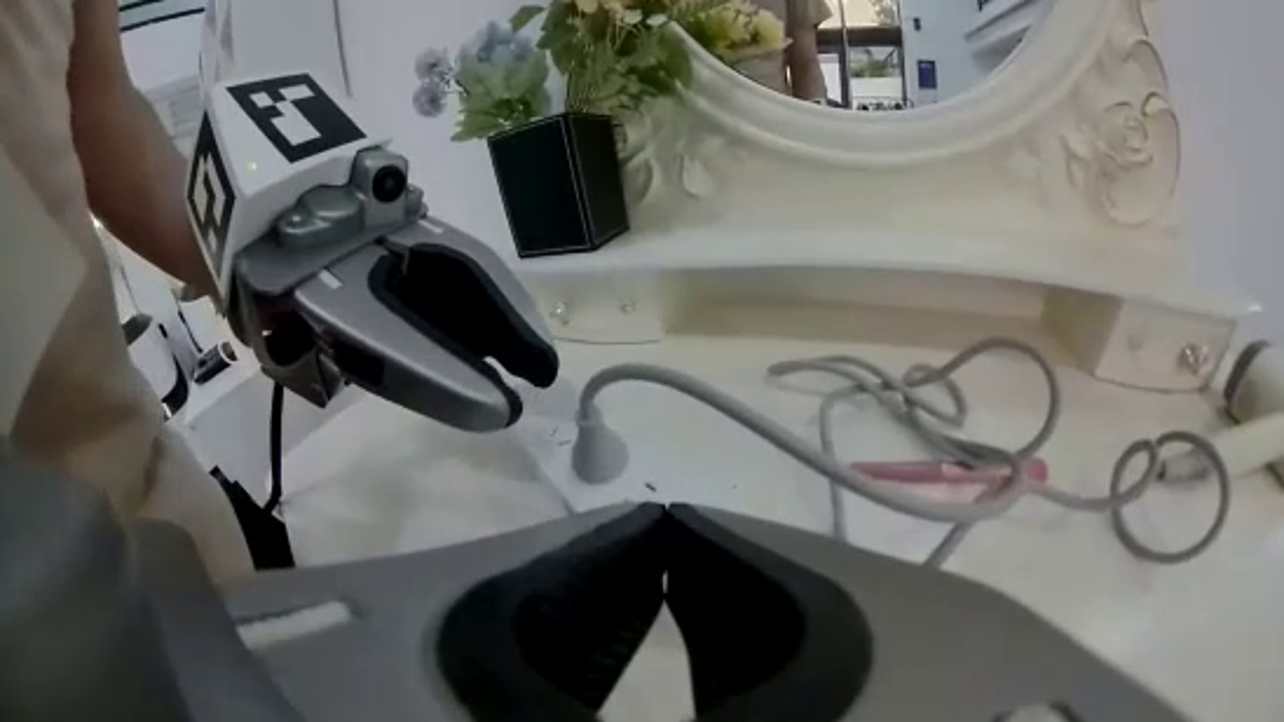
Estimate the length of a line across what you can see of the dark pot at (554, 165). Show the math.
Real span ≈ 12.1 cm
Edge pixels: (546, 117), (579, 252)
Span in pixels = √((579 - 546)² + (252 - 117)²) = 139 px
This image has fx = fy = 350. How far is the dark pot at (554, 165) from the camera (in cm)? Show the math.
Distance from the camera = focal length · real span / span in pixels = 350 · 12.1 / 139 = 30.5 cm
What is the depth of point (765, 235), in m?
0.317
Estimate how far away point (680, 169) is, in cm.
35.9
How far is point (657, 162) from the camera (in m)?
0.364
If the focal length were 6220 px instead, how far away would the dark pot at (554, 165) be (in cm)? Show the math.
Distance from the camera = focal length · real span / span in pixels = 6220 · 12.1 / 139 = 541.5 cm
